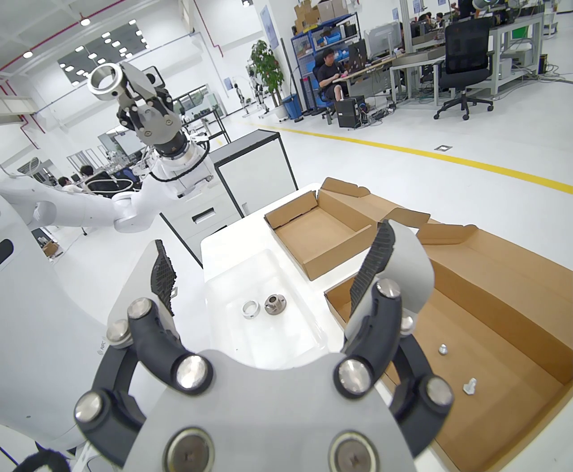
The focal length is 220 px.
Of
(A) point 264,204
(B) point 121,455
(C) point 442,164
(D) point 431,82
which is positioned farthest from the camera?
(D) point 431,82

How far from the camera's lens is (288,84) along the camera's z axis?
16.297 ft

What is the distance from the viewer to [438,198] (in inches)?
64.87

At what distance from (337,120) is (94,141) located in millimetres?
6132

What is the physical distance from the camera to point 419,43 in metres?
3.319

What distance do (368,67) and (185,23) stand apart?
4.861 metres

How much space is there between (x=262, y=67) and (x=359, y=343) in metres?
5.931

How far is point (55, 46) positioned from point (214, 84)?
142.72 inches

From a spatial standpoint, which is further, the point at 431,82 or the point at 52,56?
the point at 52,56

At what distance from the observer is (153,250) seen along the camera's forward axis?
0.345 feet

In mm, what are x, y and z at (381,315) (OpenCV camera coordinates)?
(35, 29, 70)

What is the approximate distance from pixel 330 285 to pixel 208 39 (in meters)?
7.103

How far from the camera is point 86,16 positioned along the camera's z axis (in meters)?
4.101

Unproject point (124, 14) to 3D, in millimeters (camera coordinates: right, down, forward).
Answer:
(-3444, -4937, 4481)

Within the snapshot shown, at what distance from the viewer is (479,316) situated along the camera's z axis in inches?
13.66

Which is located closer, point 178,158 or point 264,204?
point 178,158

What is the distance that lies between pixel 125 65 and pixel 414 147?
9.323 ft

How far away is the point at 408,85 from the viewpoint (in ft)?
11.850

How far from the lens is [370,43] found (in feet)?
11.322

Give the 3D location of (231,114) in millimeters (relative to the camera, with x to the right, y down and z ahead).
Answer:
(-1292, -3296, 6123)

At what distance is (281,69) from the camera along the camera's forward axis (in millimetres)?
4885

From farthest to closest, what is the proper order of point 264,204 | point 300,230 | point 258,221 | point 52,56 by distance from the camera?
point 52,56, point 264,204, point 258,221, point 300,230

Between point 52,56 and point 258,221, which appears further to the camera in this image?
point 52,56
